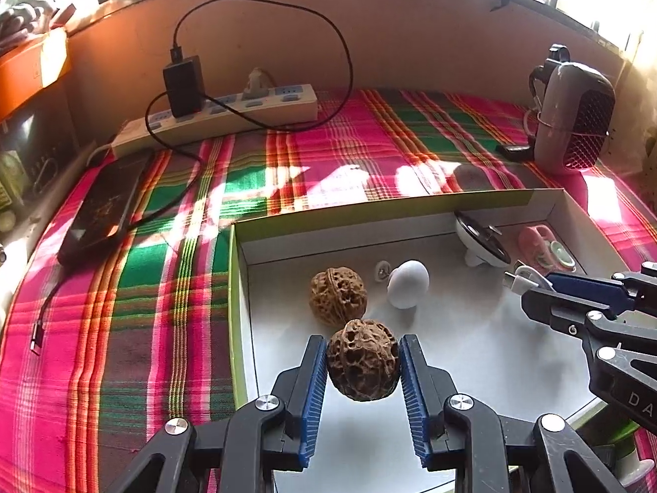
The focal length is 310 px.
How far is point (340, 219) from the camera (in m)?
0.169
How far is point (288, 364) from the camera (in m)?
0.139
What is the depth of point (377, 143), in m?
0.285
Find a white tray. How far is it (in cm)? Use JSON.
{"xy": [461, 356], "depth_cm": 14.9}
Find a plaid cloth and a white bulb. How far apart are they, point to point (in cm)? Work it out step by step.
Plaid cloth: at (129, 316), depth ≈ 14.7 cm
White bulb: at (408, 283), depth ≈ 15.0 cm
Offset across the image ≈ 16.8 cm
Depth offset = 15.0 − 14.7 = 0.3 cm
Straight-line distance = √(offset across the image² + depth offset²) = √(16.8² + 0.3²) = 16.8 cm
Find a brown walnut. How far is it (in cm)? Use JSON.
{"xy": [362, 359], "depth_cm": 10.5}
